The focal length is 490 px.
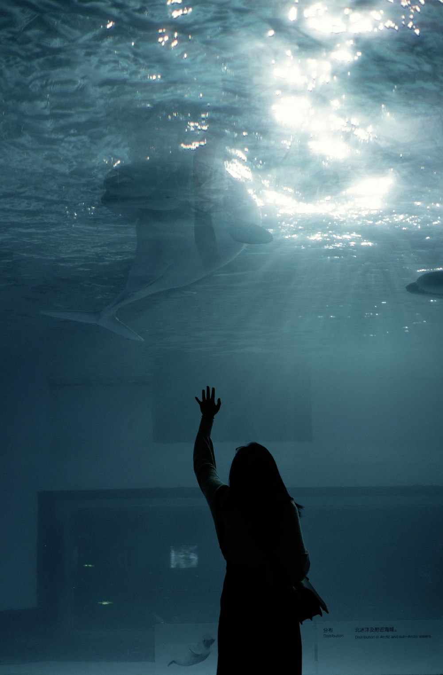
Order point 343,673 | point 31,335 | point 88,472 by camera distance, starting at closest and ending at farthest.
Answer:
point 343,673 → point 31,335 → point 88,472

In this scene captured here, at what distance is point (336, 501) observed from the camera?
27.1m

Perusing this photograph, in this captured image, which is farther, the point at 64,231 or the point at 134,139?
the point at 64,231

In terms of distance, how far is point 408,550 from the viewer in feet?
85.6

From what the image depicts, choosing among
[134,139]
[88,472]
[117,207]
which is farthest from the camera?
[88,472]

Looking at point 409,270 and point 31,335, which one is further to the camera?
point 31,335

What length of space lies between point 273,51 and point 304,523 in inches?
1012

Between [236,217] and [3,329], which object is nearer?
[236,217]

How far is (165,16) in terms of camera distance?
4.23 m

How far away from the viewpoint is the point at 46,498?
2484 cm

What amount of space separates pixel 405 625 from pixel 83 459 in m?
17.7

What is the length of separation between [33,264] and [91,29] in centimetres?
798

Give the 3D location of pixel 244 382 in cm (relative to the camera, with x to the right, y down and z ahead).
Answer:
(143, 284, 3059)

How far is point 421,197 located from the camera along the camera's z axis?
825 centimetres

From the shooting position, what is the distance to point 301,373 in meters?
28.9

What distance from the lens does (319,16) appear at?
4.31 metres

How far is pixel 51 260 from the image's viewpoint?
11250mm

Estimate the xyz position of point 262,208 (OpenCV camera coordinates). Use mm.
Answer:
(711, -2234, 8492)

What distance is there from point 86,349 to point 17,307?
7.20 meters

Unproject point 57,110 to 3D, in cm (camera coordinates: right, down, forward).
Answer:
(-184, -255, 549)

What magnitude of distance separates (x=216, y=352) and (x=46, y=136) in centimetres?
2043

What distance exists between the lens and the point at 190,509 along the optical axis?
2678 centimetres

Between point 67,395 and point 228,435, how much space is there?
9.82 meters
